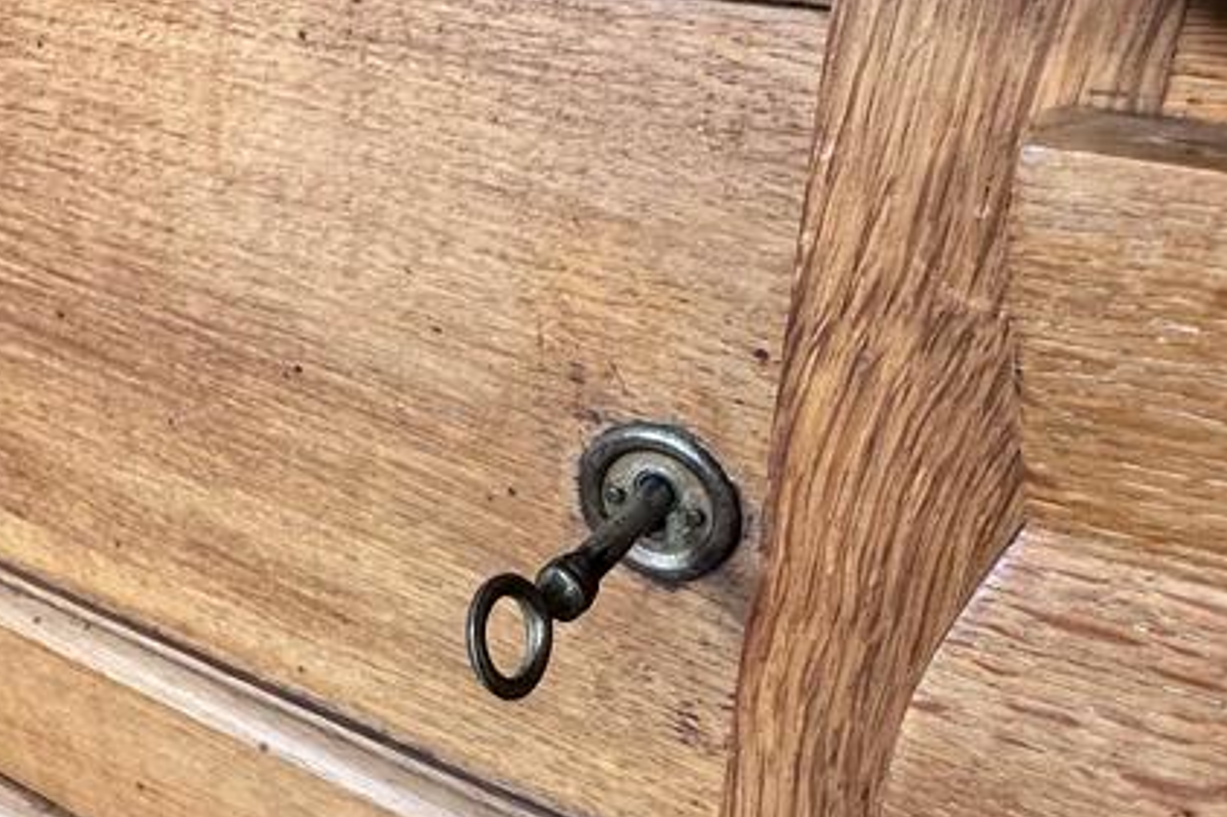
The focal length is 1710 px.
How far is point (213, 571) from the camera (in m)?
0.381
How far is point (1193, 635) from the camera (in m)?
0.208
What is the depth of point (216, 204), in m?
0.339
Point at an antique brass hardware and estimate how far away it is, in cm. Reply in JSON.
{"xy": [629, 527], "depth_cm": 28.1}
